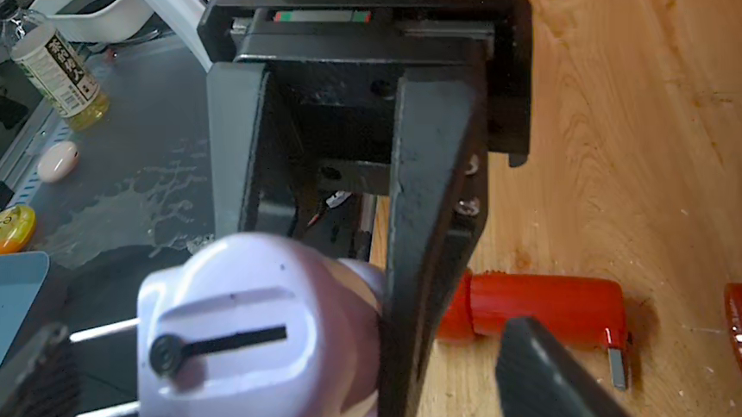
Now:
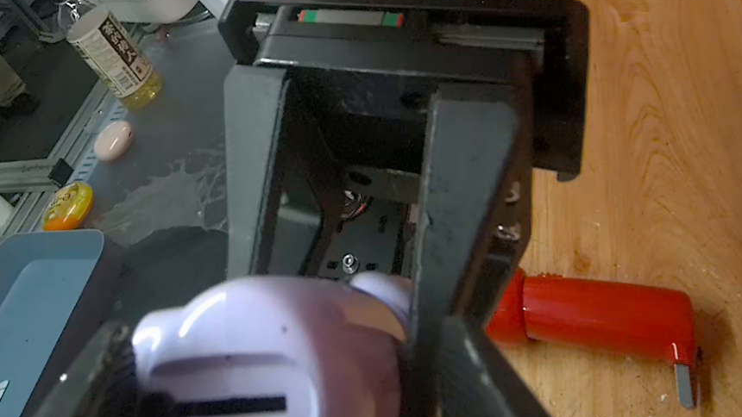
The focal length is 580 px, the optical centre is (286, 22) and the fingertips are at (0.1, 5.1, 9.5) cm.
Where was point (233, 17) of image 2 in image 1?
[212, 21]
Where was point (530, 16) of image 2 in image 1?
[481, 10]
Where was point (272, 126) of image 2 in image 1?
[253, 114]
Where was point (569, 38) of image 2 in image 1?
[516, 27]
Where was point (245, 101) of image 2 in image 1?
[227, 93]
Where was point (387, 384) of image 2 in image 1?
[369, 332]
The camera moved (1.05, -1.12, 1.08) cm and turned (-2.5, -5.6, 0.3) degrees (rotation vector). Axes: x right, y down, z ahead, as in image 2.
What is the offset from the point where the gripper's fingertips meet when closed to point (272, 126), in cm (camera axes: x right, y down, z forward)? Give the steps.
Match in image 1: (253, 114)
Lens distortion: small
With the camera's turn undone = (253, 114) rotated by (2.5, 5.6, -0.3) degrees = (310, 88)
Shift in x = 310 - 272 = 38 px
Pixels from centre = 310 - 286 = 24 px
Depth = (focal length * move right - pixels from centre * move ahead) / shift = (580 * 1.05 - 24 * 1.08) / 38 = (609 - 25.92) / 38 = 583.08 / 38 = 15.3 cm
Right of the camera = (x - centre x) * depth / focal length = (272 - 286) * 15.3 / 580 = -0.4 cm
Down from the camera = (y - centre y) * depth / focal length = (126 - 22) * 15.3 / 580 = 2.7 cm
Offset = (right, down, depth) - fingertips = (-0.4, 2.7, 15.3) - (0.1, 5.1, 9.5) = (-0.5, -2.4, 5.8) cm
Between the fingers? no
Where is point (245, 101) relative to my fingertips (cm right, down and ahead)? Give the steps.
Match in image 1: (227, 93)
Lens distortion: small
With the camera's turn undone = (227, 93) rotated by (2.5, 5.6, -0.3) degrees = (284, 67)
Shift in x = 284 - 245 = 39 px
Pixels from centre = 284 - 286 = -2 px
Depth = (focal length * move right - pixels from centre * move ahead) / shift = (580 * 1.05 - (-2) * 1.08) / 39 = (609 - (-2.16)) / 39 = 611.16 / 39 = 15.7 cm
Right of the camera = (x - centre x) * depth / focal length = (245 - 286) * 15.7 / 580 = -1.1 cm
Down from the camera = (y - centre y) * depth / focal length = (101 - 22) * 15.7 / 580 = 2.1 cm
Offset = (right, down, depth) - fingertips = (-1.1, 2.1, 15.7) - (0.1, 5.1, 9.5) = (-1.2, -3.0, 6.2) cm
Between the fingers? no
